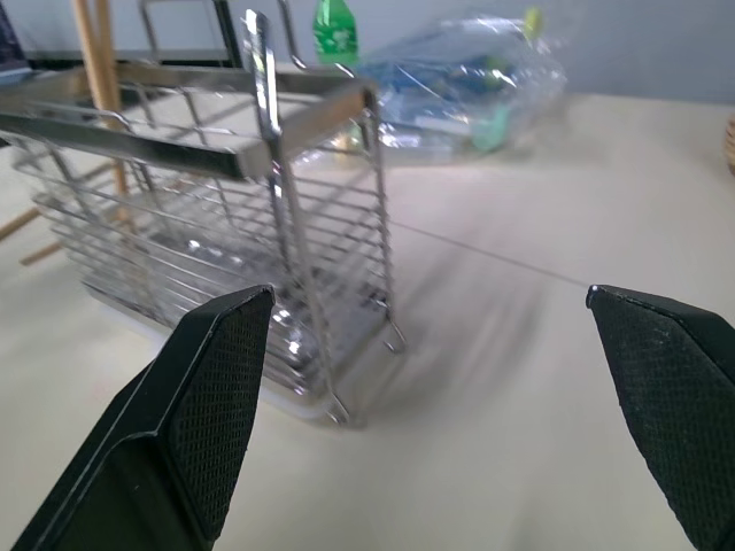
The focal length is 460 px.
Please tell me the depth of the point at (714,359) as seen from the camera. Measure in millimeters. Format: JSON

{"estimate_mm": 64}

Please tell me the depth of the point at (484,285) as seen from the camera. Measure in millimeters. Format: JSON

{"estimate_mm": 294}

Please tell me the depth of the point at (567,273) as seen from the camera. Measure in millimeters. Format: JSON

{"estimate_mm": 293}

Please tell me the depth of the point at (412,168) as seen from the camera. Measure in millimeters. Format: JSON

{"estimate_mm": 453}

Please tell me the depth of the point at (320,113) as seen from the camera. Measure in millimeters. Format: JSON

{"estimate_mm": 160}

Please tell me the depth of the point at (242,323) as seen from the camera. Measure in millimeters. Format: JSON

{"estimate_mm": 83}

